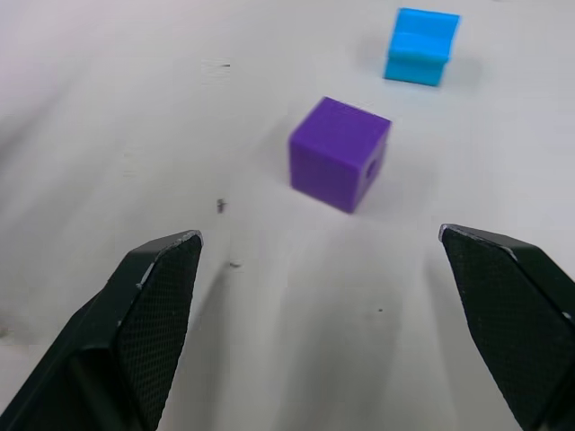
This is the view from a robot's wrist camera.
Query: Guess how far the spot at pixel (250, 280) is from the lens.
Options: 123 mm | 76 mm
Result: 123 mm
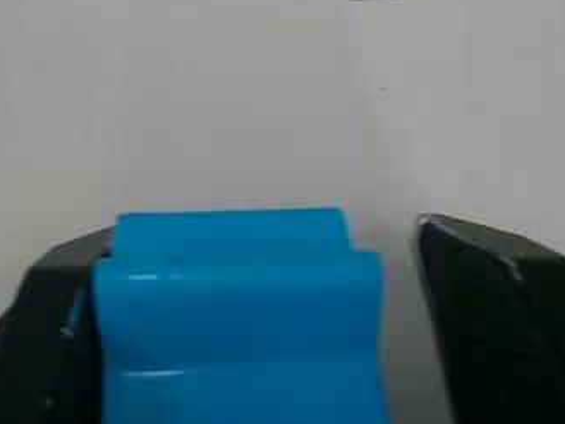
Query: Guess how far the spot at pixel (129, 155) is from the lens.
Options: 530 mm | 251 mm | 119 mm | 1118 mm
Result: 119 mm
